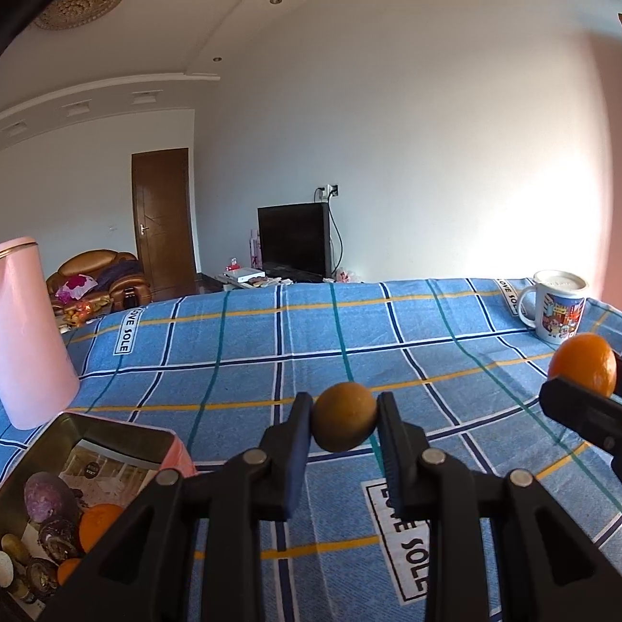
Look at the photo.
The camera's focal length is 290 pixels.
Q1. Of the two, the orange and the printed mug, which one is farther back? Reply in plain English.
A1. The farther one is the printed mug.

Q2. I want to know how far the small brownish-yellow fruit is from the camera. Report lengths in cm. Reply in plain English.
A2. 10.4 cm.

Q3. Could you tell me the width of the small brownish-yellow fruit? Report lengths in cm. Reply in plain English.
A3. About 2.4 cm, judging by the image.

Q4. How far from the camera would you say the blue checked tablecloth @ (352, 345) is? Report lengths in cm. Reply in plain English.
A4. I'd say 36.6 cm.

